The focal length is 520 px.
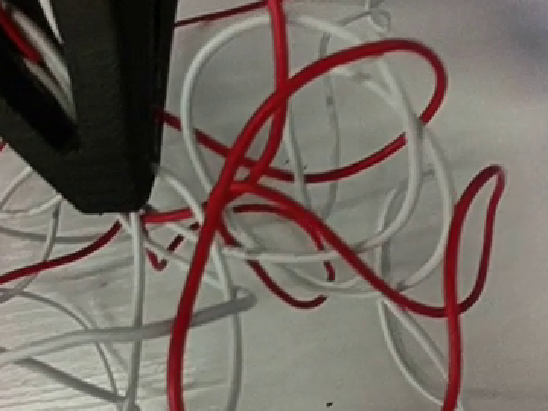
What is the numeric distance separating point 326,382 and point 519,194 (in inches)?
3.24

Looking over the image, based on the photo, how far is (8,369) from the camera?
134 millimetres

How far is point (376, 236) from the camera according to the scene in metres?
0.134

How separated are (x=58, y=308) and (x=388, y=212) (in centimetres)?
9.9

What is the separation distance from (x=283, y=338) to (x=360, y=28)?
101 millimetres

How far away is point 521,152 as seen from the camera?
154mm

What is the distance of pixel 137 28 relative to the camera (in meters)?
0.065

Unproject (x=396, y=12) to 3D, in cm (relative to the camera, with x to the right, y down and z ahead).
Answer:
(4.1, -6.5, 16.6)

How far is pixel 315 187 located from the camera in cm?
14.9

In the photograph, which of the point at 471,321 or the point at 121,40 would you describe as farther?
the point at 471,321

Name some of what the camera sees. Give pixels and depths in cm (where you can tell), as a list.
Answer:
- black wedge (98, 52): 6.4 cm
- cables (218, 216)

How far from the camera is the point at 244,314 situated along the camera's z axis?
0.461 feet

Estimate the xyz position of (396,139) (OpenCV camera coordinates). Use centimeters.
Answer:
(3.7, -2.0, 15.4)

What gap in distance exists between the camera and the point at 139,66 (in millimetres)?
70

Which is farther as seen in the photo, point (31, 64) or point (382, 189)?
point (382, 189)

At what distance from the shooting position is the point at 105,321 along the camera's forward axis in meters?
0.139

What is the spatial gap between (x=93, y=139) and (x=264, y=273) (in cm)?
7.6

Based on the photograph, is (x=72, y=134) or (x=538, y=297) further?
(x=538, y=297)
